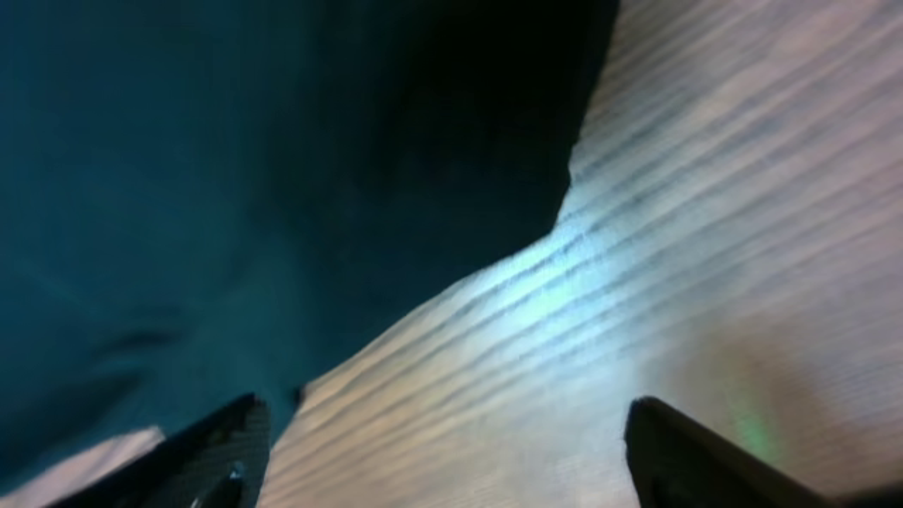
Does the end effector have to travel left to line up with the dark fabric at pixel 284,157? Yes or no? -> yes
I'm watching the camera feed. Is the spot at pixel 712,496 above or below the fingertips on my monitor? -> Below.
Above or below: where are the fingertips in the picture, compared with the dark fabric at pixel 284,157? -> Below.
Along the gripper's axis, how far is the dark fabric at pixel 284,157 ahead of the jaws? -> Approximately 2.3 inches.
